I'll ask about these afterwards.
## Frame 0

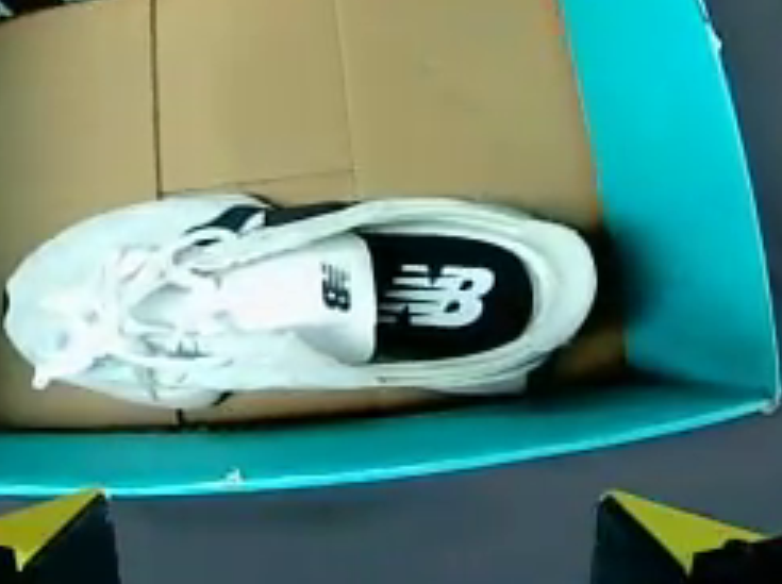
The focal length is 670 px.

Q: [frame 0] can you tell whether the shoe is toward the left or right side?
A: left
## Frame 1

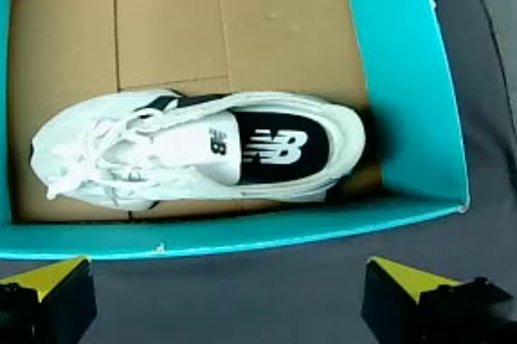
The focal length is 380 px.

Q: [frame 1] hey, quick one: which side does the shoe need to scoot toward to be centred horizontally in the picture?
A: right
